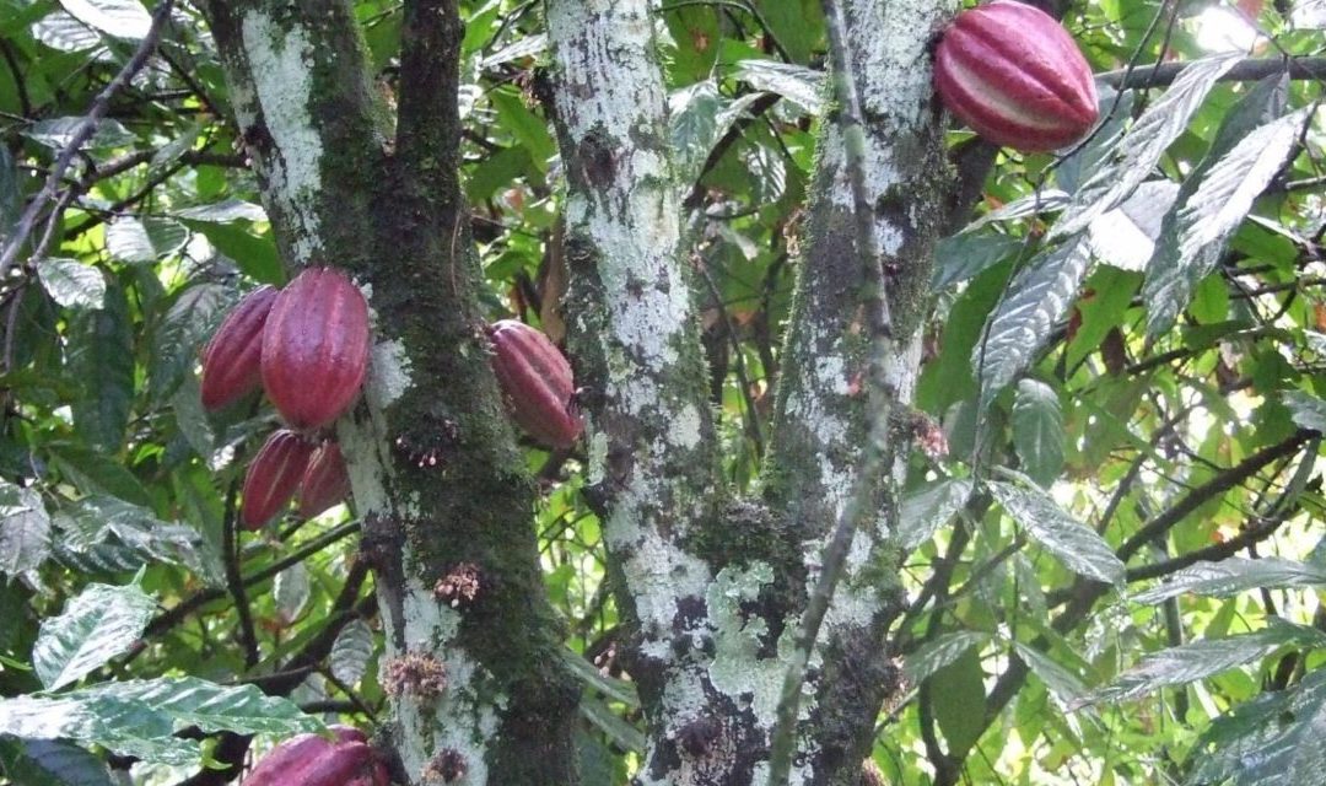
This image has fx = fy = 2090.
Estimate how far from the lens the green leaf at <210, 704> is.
1.70 metres.
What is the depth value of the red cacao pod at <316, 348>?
2.13 metres.
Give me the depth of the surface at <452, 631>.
2.11 metres.
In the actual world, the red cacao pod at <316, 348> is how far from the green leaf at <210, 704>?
0.52 metres.
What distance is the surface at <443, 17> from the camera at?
2.16 metres.
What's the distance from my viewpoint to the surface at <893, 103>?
2.22 metres.
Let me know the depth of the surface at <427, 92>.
2.21 metres.
